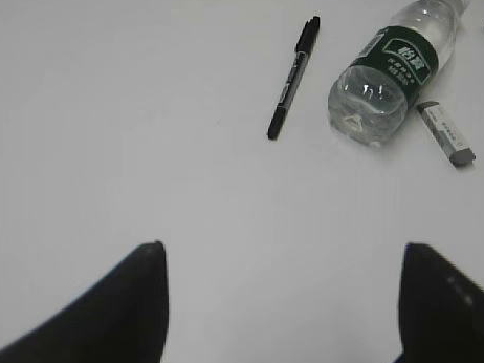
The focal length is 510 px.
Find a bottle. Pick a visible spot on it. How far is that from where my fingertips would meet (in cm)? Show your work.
Where the fingertips would meet: pixel (281, 279), depth ≈ 12.0 cm
Bottle: pixel (393, 71), depth ≈ 37.9 cm
Ahead = object depth - fingertip depth = 37.9 - 12.0 = 25.9 cm
Right of the fingertips ≈ 8.7 cm
Down from the fingertips ≈ -8.4 cm
Distance = √(ahead² + right² + down²) = √(25.9² + 8.7² + (-8.4)²) = 28.6 cm
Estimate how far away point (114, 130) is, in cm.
41.2
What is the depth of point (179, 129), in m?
0.414
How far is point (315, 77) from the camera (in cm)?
44.8
